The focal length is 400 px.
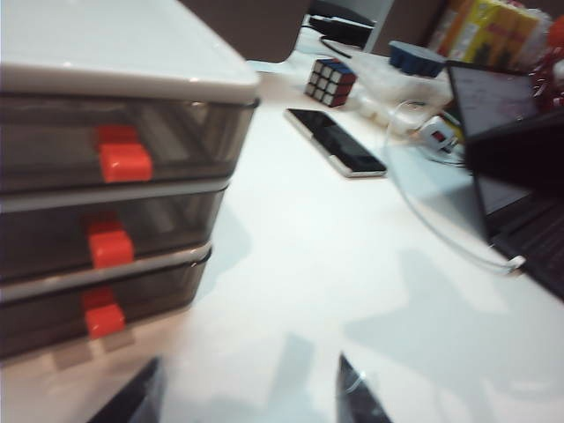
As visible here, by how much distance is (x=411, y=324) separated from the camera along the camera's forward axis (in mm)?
330

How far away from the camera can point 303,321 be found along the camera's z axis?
29.5 centimetres

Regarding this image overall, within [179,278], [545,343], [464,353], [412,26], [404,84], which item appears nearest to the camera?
[179,278]

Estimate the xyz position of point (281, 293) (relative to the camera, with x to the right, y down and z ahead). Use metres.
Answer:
(-0.006, 0.062, 0.310)

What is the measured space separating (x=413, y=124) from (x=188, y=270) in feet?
1.77

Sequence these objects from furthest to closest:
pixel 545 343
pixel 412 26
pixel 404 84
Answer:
pixel 412 26, pixel 404 84, pixel 545 343

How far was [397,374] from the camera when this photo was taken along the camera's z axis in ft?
0.93

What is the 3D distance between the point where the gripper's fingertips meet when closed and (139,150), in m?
0.11

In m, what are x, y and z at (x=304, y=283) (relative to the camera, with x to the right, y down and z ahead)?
(0.012, 0.058, 0.327)

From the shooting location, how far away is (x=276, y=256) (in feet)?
1.12

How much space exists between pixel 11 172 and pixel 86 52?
53 millimetres

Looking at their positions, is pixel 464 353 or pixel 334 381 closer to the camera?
pixel 334 381

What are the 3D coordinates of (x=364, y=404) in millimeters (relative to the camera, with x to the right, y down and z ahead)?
(15, 38, 80)

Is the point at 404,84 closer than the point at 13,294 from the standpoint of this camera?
No

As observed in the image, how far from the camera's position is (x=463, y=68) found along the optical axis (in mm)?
543

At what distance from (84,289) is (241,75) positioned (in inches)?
5.26

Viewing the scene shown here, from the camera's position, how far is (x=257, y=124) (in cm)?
53.7

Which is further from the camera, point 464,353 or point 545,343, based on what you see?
point 545,343

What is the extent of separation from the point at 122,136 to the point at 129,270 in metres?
0.08

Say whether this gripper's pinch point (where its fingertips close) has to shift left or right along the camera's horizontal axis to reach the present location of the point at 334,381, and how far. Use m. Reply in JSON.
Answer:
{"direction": "right", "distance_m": 0.039}

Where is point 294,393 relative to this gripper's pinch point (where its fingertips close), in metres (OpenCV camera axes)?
(0.013, 0.074, 0.152)

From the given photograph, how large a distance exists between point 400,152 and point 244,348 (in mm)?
461

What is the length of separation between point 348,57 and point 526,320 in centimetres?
68.6

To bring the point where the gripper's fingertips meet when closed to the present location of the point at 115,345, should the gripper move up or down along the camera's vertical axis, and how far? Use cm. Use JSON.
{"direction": "down", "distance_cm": 4.0}

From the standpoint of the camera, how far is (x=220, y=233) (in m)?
0.34

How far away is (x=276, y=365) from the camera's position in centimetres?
25.8

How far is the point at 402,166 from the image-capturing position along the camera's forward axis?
0.59 meters
